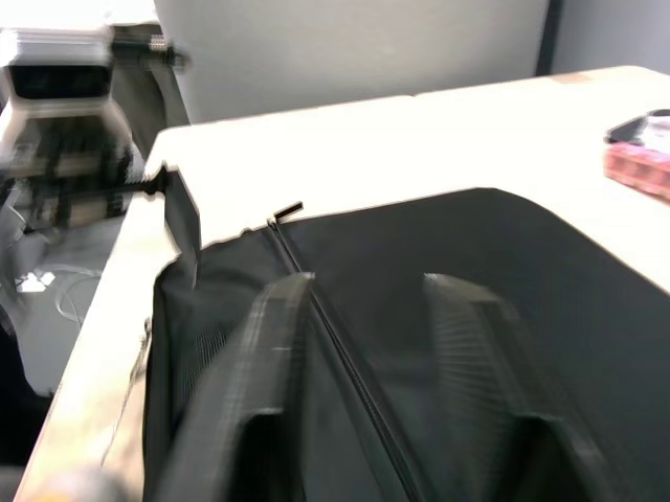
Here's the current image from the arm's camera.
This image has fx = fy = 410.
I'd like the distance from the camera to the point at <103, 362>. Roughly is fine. Approximately 26 cm.
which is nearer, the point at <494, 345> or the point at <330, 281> The point at <494, 345>.
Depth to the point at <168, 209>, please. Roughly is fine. Approximately 29 cm.
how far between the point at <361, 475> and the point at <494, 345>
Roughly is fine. Approximately 15 cm.
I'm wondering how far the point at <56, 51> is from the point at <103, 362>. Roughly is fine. Approximately 18 cm.
